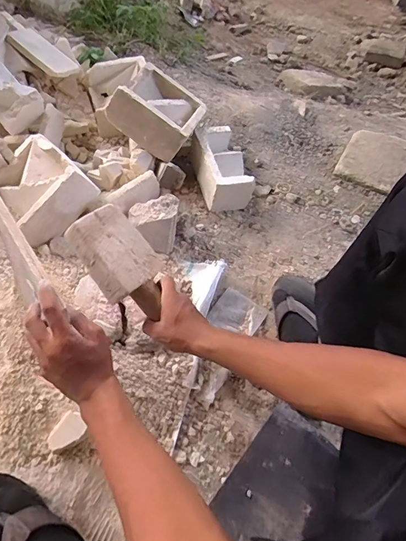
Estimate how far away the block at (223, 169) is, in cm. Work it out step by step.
Opposite edges: (205, 127), (235, 211)
True size ≈ 22.5 cm
Apparent size = √((235 - 205)² + (211 - 127)²) = 89 px
Focal length ≈ 400 px
Depth = focal length · true size / apparent size = 400 · 22.5 / 89 = 101.1 cm
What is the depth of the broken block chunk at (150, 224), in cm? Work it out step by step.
Opposite edges: (167, 193), (167, 255)
True size ≈ 14.1 cm
Apparent size = 255 - 193 = 62 px
Depth = focal length · true size / apparent size = 400 · 14.1 / 62 = 91.0 cm
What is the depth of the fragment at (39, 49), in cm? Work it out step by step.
Opposite edges: (11, 30), (74, 76)
True size ≈ 22.3 cm
Apparent size = √((74 - 11)² + (76 - 30)²) = 78 px
Depth = focal length · true size / apparent size = 400 · 22.3 / 78 = 114.4 cm
